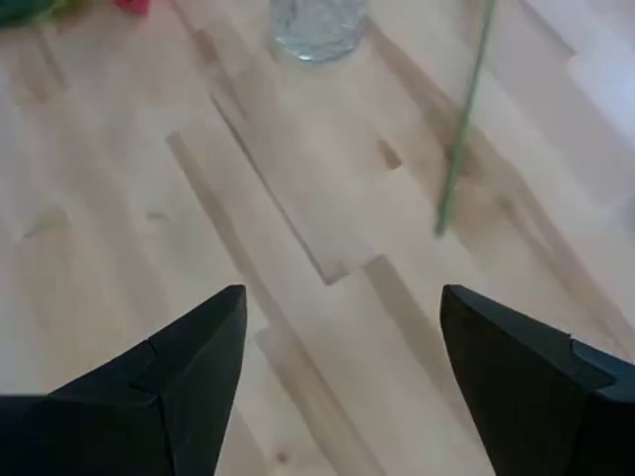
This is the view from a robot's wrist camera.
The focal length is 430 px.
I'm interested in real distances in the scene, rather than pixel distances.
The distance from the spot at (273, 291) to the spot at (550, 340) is 219 mm.
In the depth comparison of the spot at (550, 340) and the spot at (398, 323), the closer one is the spot at (550, 340).
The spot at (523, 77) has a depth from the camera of 296 mm.
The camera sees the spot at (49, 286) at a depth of 294 mm.
